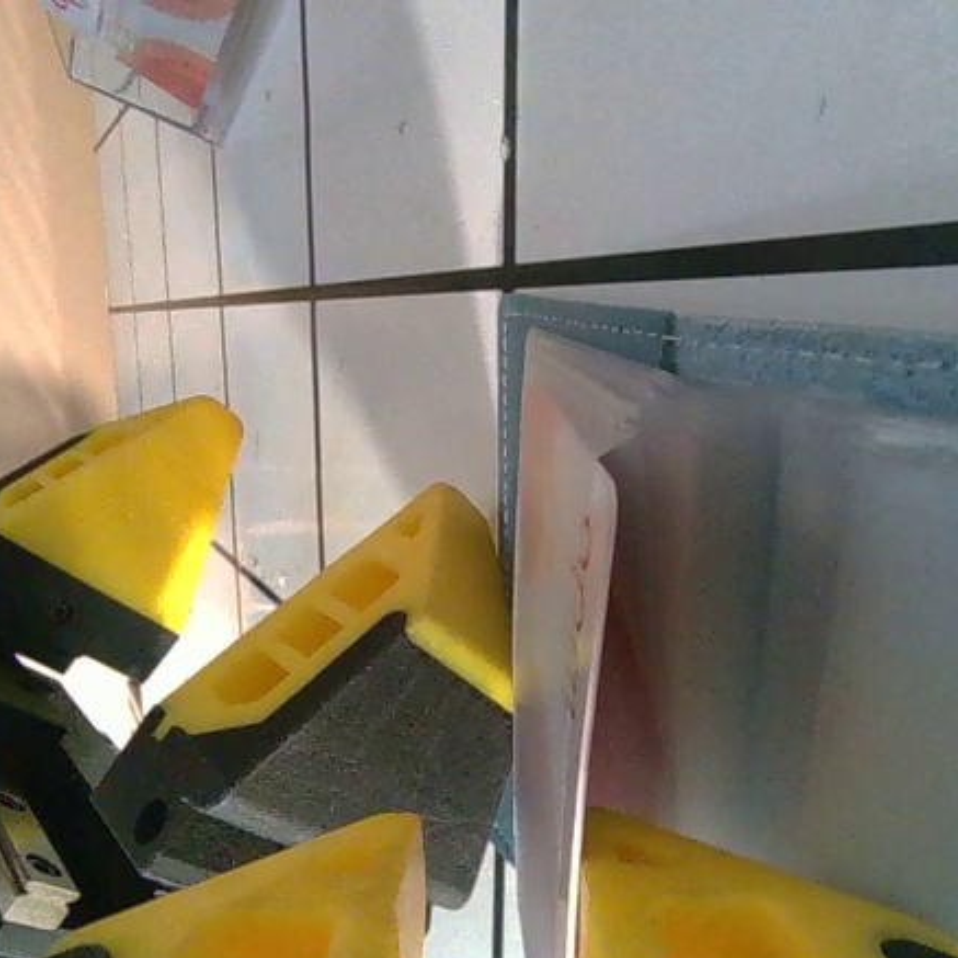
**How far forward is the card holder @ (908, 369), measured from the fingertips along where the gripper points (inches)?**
I'd say 0.5 in.

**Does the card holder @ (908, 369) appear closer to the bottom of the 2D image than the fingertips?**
No.

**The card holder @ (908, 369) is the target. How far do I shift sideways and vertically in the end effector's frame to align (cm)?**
Go 4.0 cm right and 5.0 cm up.

